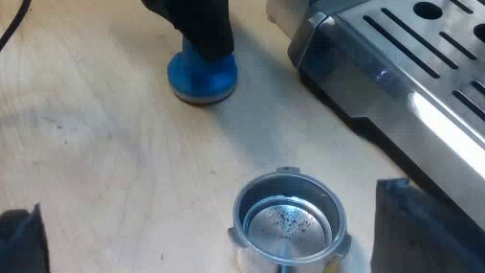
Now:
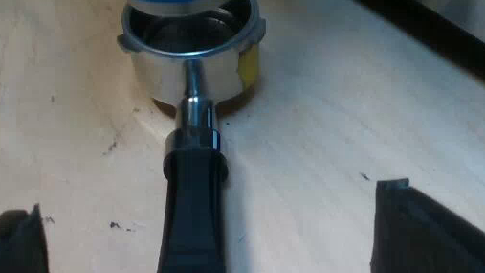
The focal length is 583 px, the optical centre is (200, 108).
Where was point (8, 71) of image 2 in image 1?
[128, 223]
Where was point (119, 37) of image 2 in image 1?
[229, 229]
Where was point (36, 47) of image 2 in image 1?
[152, 203]
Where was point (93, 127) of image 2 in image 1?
out of view
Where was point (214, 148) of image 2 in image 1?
out of view
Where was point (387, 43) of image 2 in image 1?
hidden
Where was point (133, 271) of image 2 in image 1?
out of view
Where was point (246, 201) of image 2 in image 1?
out of view
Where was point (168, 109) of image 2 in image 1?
out of view
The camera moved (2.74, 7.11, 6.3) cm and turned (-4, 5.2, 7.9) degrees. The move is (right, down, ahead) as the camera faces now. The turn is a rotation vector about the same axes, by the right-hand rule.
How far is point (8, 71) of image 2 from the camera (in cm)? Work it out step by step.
Same point in image 1: (128, 223)
Lens distortion: small
Corrected for the turn = (128, 223) rotated by (4, -5.2, -7.9) degrees = (89, 195)
Shift in y = 195 - 71 = 124 px
Pixels from centre = 195 - 108 = 87 px
Depth = (focal length · move down - pixels from centre · move ahead) / shift = (583 · 7.11 - 87 · 6.3) / 124 = (4145.13 - 548.1) / 124 = 3597.03 / 124 = 29.0 cm
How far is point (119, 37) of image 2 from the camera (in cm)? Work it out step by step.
Same point in image 1: (229, 229)
Lens distortion: small
Corrected for the turn = (229, 229) rotated by (4, -5.2, -7.9) degrees = (190, 186)
Shift in y = 186 - 37 = 149 px
Pixels from centre = 186 - 108 = 78 px
Depth = (focal length · move down - pixels from centre · move ahead) / shift = (583 · 7.11 - 78 · 6.3) / 149 = (4145.13 - 491.4) / 149 = 3653.73 / 149 = 24.5 cm
